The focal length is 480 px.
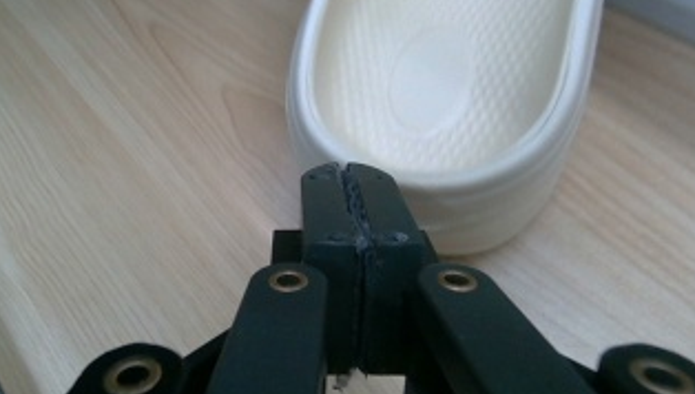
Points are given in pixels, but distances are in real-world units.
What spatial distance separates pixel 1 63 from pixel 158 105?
9.4 centimetres

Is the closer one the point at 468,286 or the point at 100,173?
the point at 468,286

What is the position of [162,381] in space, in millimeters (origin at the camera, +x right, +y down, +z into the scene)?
(-22, 21, 55)

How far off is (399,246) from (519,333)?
22 mm

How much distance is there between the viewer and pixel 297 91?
0.136m

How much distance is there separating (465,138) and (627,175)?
0.063 m

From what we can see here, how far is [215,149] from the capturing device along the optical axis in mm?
183

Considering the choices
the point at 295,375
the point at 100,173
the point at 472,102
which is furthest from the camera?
the point at 100,173

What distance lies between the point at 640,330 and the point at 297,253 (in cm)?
11.1

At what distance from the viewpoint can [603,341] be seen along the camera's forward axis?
14.4 cm

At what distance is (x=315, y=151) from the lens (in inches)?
5.21

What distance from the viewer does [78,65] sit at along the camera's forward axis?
210 mm

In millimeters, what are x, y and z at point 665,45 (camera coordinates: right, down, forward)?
(119, -57, 189)

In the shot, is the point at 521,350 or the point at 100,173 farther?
the point at 100,173

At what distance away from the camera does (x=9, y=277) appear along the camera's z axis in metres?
0.166

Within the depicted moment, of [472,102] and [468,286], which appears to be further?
[472,102]

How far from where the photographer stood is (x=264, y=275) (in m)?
0.074

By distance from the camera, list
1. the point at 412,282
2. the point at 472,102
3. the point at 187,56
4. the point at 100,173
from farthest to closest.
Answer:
the point at 187,56, the point at 100,173, the point at 472,102, the point at 412,282

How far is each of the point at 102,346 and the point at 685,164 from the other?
0.200m

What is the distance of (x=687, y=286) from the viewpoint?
0.150 metres

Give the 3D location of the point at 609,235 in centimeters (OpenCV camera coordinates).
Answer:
(8.1, 1.2, 15.8)

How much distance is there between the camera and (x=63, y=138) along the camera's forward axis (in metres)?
0.192
